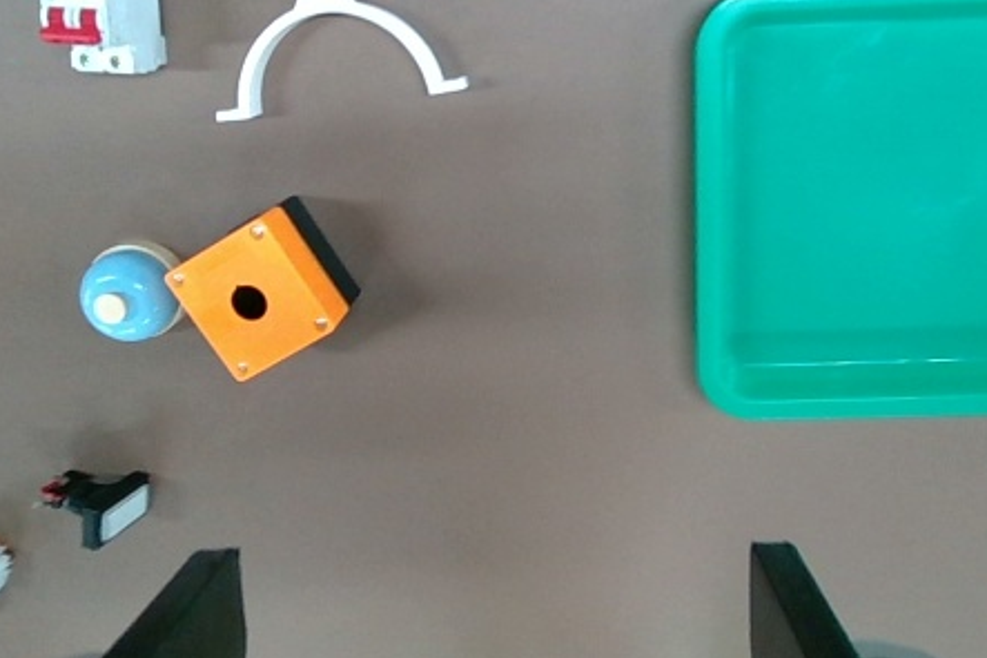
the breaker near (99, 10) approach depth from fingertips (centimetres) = 31
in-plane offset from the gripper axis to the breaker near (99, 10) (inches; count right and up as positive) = -9, 6
